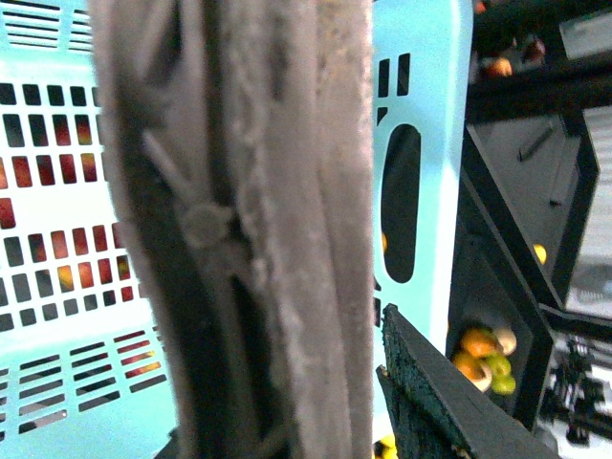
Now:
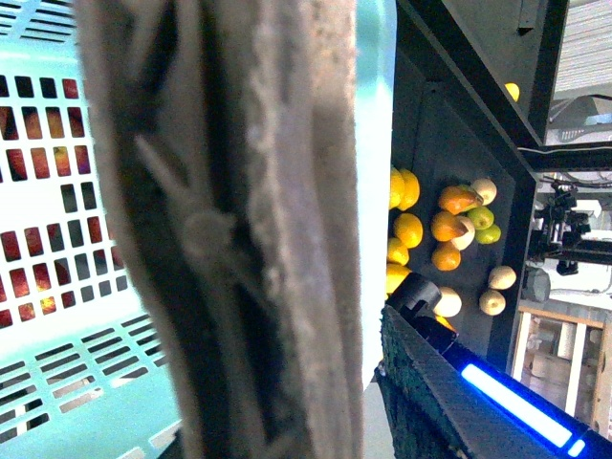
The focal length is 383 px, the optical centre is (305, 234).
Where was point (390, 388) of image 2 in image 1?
on the gripper
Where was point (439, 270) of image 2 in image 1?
hidden
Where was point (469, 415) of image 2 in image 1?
on the gripper
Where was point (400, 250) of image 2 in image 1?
hidden
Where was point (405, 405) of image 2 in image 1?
on the gripper
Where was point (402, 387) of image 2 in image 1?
on the gripper
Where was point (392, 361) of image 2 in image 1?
on the gripper
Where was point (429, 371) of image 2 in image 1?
on the gripper
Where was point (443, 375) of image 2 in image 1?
on the gripper
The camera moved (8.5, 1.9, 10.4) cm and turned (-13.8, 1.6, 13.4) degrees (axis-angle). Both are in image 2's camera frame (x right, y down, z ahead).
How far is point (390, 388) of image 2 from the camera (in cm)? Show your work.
Match in image 1: it moves with the camera, so can't triangulate
Estimated depth: about 9.0 cm
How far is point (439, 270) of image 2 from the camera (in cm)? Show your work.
Match in image 1: hidden, so can't triangulate
Estimated depth: about 100.9 cm
